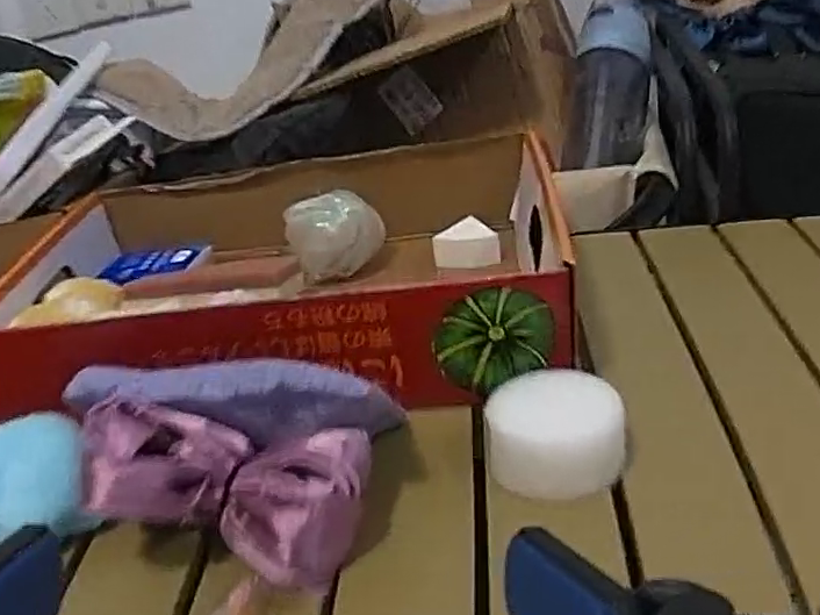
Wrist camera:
### If I poke the satin bow on its left side, will it slide toward the centre of the photo?
yes

### If the plush toy tows the foam cylinder at 556,434 behind it, which way is the pair heading in the image, right or left?
left

### Which side of the plush toy, right or left, should a spoon go if it must sit between the plush toy and the foam cylinder at 556,434 in the picture?
right

